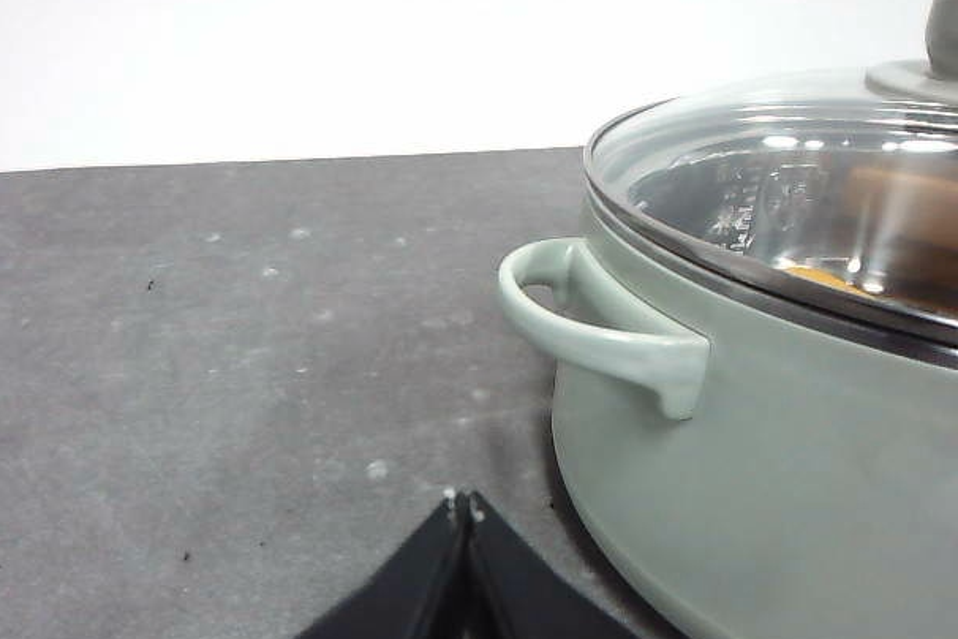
**left or right of the jaws: the lid @ <800, 182>**
right

**From this vantage point, how far off is the lid @ <800, 182>? Roughly is fine.**
320 mm

**What's the vertical misalignment between the gripper heading and the lid @ <800, 182>, seen in the wrist cam? Roughly is fine.**
up: 38 mm

